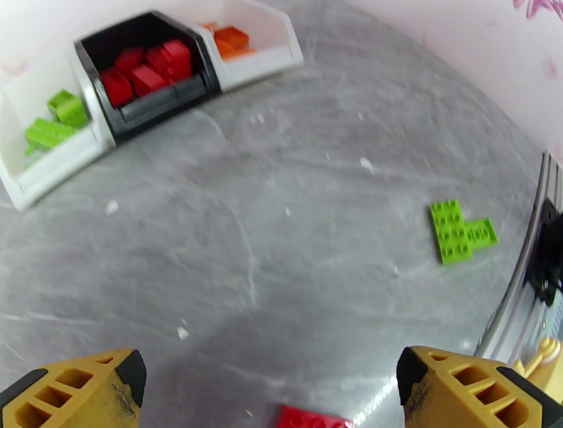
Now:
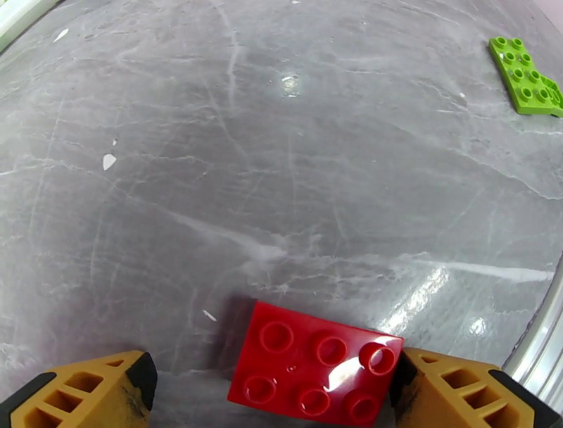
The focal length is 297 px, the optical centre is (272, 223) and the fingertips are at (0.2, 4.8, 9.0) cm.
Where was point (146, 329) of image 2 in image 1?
[215, 421]
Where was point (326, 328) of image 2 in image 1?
[319, 417]
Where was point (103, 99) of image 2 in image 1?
[168, 288]
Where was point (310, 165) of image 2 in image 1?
[297, 338]
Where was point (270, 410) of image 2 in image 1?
out of view
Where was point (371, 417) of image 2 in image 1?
out of view
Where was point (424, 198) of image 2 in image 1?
[360, 347]
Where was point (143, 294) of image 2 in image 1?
[212, 405]
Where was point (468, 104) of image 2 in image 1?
[399, 276]
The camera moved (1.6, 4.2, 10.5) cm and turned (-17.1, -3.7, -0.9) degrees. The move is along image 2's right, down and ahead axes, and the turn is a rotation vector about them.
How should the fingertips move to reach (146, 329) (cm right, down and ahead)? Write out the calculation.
Same point in image 1: (215, 421)
Lens distortion: small
Without the rotation = (215, 421) rotated by (17.1, 3.7, 0.9) degrees = (239, 310)
Parallax in x = 239 - 146 = 93 px
Pixels from centre = 239 - 272 = -33 px
Depth = (focal length * move right - pixels from centre * move ahead) / parallax = (297 * 1.6 - (-33) * 10.5) / 93 = (475.2 - (-346.5)) / 93 = 821.7 / 93 = 8.8 cm
Right of the camera ~ -4.3 cm
Down from the camera ~ 3.6 cm
From the fingertips = (right, down, depth) - fingertips = (-4.3, 3.6, 8.8) - (0.2, 4.8, 9.0) = (-4.5, -1.2, -0.2) cm
Between the fingers? maybe
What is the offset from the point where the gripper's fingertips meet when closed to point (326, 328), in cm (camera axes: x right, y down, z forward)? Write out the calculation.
Same point in image 1: (319, 417)
Lens distortion: too large to triangulate
Depth ~ 8.1 cm
Right of the camera ~ 1.6 cm
Down from the camera ~ 3.0 cm
From the fingertips = (right, down, depth) - fingertips = (1.6, 3.0, 8.1) - (0.2, 4.8, 9.0) = (1.4, -1.8, -0.9) cm
Between the fingers? no
